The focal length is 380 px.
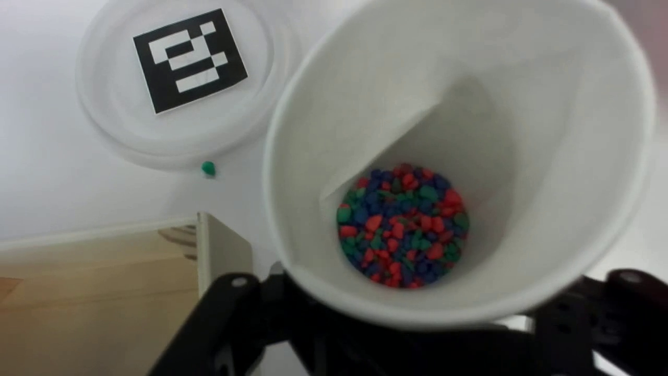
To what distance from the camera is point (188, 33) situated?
0.223 m

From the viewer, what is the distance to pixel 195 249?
13.3 centimetres

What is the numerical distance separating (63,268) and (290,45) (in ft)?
0.521

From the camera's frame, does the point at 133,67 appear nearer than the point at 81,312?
No

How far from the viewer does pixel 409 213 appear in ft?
0.553

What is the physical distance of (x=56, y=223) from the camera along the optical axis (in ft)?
0.634

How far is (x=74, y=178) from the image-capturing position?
0.656ft

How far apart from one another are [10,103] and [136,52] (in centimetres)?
7.4

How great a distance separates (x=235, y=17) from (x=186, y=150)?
86 millimetres

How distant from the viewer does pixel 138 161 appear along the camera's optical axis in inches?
7.95

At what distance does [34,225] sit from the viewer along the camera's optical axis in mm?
193

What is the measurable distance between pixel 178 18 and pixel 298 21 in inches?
2.84

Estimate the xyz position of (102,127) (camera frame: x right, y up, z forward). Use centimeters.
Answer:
(-12.7, 3.4, 20.7)

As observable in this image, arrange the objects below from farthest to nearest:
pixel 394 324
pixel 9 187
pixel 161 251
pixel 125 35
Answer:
pixel 125 35 > pixel 9 187 > pixel 161 251 > pixel 394 324

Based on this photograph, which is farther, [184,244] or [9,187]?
[9,187]

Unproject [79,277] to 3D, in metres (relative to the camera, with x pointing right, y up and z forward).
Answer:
(-0.123, -0.041, 0.183)

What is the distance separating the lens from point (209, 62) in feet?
0.712

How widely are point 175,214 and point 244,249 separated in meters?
0.047

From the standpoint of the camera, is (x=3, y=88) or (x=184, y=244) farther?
(x=3, y=88)

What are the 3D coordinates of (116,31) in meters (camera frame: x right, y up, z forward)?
(-0.129, 0.094, 0.225)

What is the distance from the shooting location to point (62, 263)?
0.161m

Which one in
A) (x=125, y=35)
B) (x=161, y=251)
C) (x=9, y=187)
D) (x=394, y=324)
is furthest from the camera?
(x=125, y=35)

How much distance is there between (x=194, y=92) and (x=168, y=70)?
2.2cm
